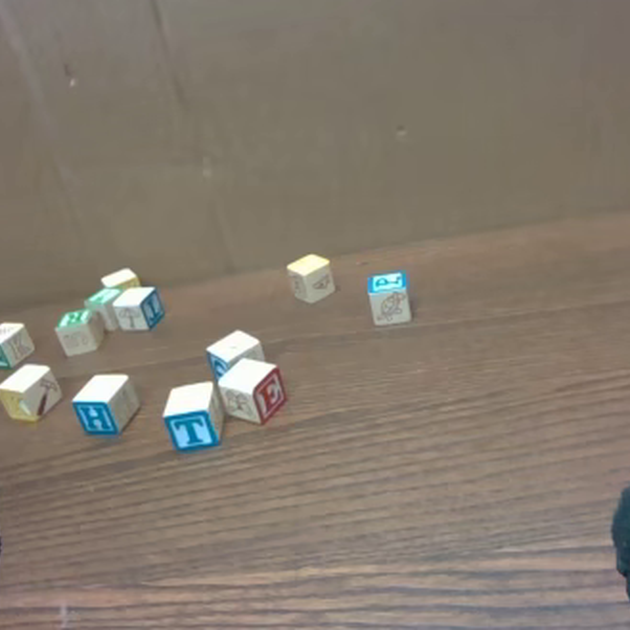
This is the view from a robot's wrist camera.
Prompt: Counting pixel columns from the left edge, does the blue-faced cube near (192, 410) sit in a lower-numbered column than the cream cube near (29, 391)?
Response: no

Prompt: A crop window is centered on the blue-faced cube near (192, 410). To re-center it on the cream cube near (29, 391), which way should it slide, right or left?
Response: left

